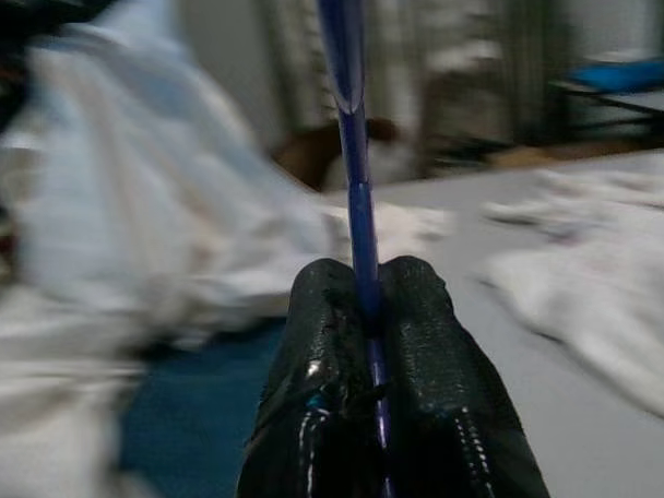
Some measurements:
Q: Compute the depth of the point at column 85, row 442 in camera coordinates. In inches, please. A rough figure will do.
A: Its depth is about 10 in.
Q: Compute the depth of the point at column 20, row 408 in camera coordinates. In inches, please. A rough figure will do.
A: Its depth is about 11 in.
Q: Compute the depth of the point at column 616, row 477 in camera coordinates. In inches, please. A rough figure will do.
A: Its depth is about 8 in.
Q: Compute the depth of the point at column 37, row 483 in camera coordinates. In inches, please. A rough figure will do.
A: Its depth is about 10 in.
Q: Compute the depth of the point at column 433, row 193 in camera coordinates. In inches, please. A rough figure will do.
A: Its depth is about 31 in.
Q: Compute the depth of the point at column 138, row 483 in camera coordinates. In inches, please. A rough figure will do.
A: Its depth is about 10 in.
